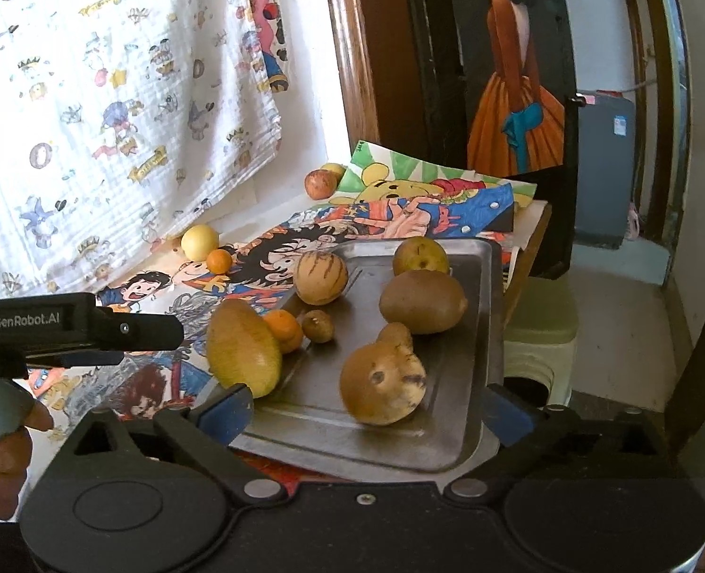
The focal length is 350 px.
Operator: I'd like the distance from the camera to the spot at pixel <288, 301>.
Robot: 33.7 centimetres
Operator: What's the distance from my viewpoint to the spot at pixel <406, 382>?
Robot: 18.8 centimetres
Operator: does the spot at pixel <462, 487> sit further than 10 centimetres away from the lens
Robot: No
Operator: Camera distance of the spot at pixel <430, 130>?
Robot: 83.5 centimetres
